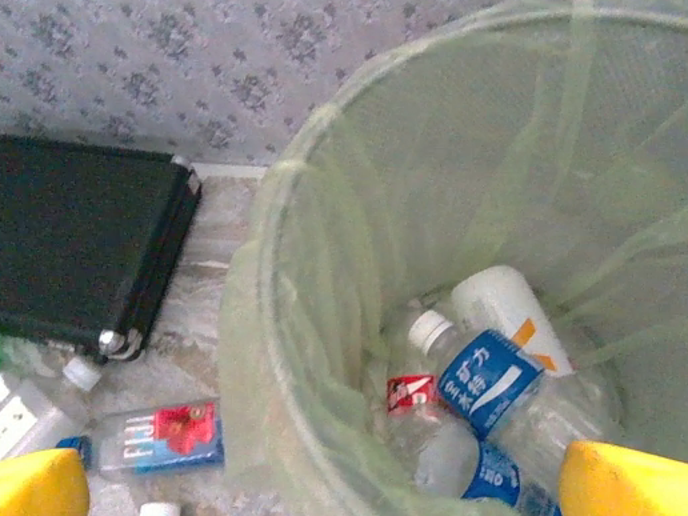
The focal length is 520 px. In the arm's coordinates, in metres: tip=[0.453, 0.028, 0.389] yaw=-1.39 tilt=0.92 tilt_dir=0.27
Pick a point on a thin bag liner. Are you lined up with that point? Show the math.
Thin bag liner: at (291, 234)
Spot straight below the gripper: (353, 501)
Gap right in the image ≈ -0.022 m
Gap up in the image ≈ 0.104 m
Image right, in the arm's axes = (cos(yaw), sin(yaw)) = (cos(-1.39), sin(-1.39)) = (0.180, -0.984)
Image up, in the arm's axes = (-sin(yaw), cos(yaw)) = (0.984, 0.180)
Move = gap right · image right + gap up · image up = -0.022 · (0.180, -0.984) + 0.104 · (0.984, 0.180) = (0.098, 0.040) m
Target = tip + move = (0.453, 0.028) + (0.098, 0.040) = (0.551, 0.068) m
Distance to move = √(0.098² + 0.040²) = 0.106 m
Lined up (within 0.02 m)? 0.106 ≥ 0.02, so no
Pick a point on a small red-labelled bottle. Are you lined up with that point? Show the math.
Small red-labelled bottle: at (410, 394)
Spot straight below the gripper: (353, 501)
Gap right in the image ≈ 0.033 m
Gap up in the image ≈ 0.091 m
Image right, in the arm's axes = (cos(yaw), sin(yaw)) = (cos(-1.39), sin(-1.39)) = (0.180, -0.984)
Image up, in the arm's axes = (-sin(yaw), cos(yaw)) = (0.984, 0.180)
Move = gap right · image right + gap up · image up = 0.033 · (0.180, -0.984) + 0.091 · (0.984, 0.180) = (0.095, -0.016) m
Target = tip + move = (0.453, 0.028) + (0.095, -0.016) = (0.548, 0.012) m
Distance to move = √(0.095² + (-0.016)²) = 0.096 m
Lined up (within 0.02 m)? 0.096 ≥ 0.02, so no
